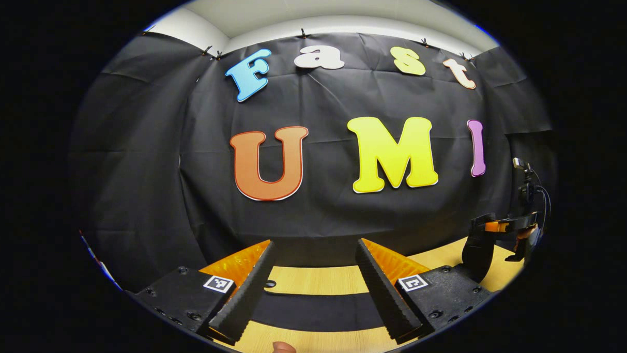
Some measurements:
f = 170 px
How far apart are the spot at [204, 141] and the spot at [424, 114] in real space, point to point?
Approximately 982 millimetres.
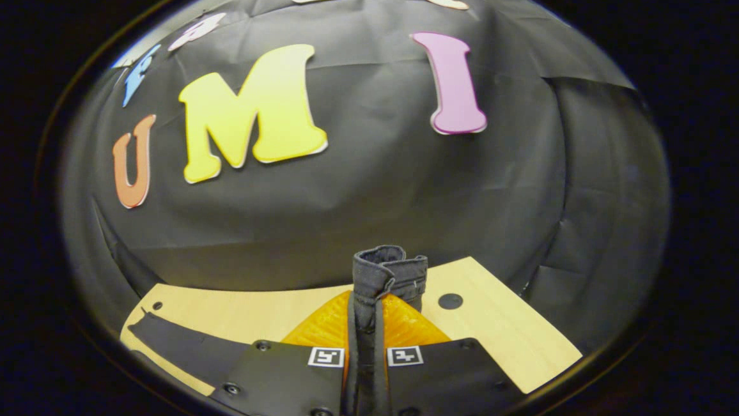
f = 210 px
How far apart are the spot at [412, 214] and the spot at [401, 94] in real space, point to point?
Approximately 333 millimetres.
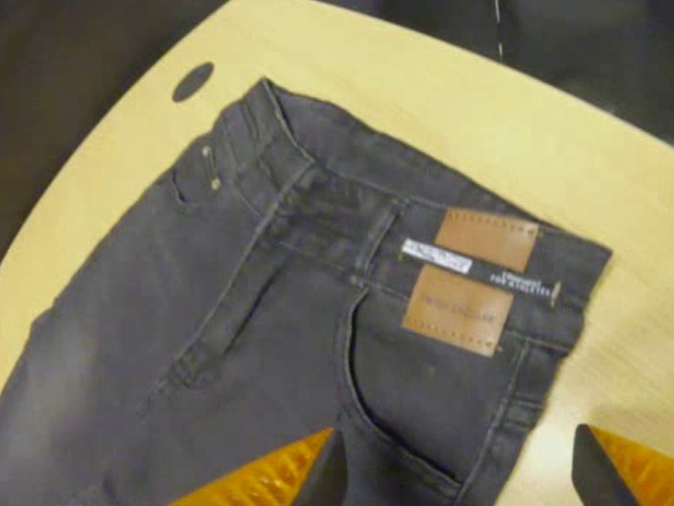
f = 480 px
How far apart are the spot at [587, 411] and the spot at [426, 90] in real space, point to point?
Approximately 220 millimetres.
